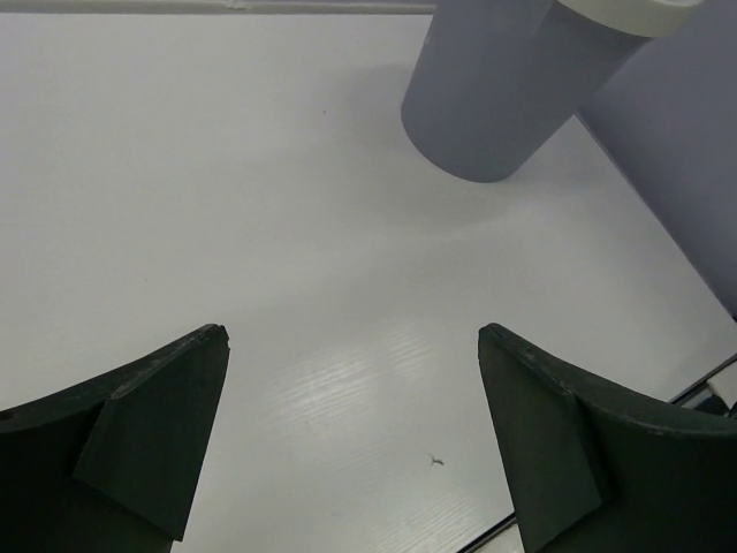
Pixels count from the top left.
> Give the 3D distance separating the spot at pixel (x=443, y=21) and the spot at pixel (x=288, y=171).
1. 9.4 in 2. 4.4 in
1
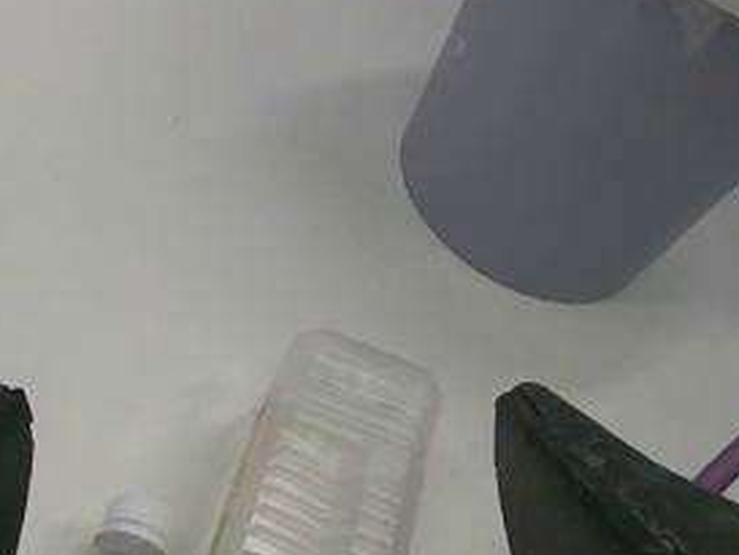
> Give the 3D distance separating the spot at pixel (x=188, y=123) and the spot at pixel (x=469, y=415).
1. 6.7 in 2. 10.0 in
2
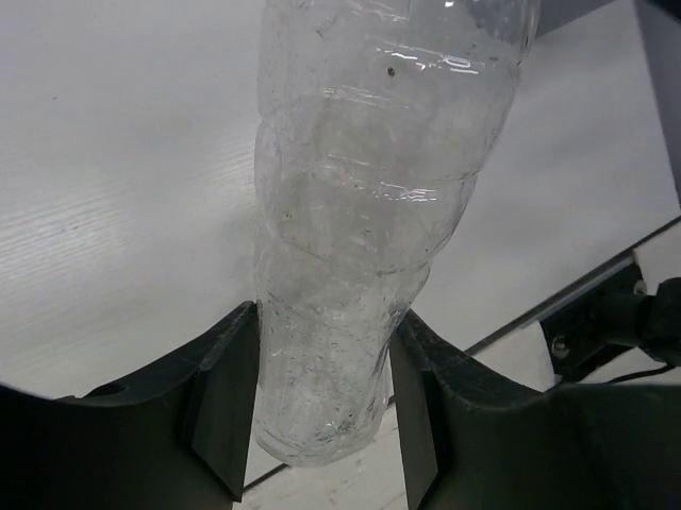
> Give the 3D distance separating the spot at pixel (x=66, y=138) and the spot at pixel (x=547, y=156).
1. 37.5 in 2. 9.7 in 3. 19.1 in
3
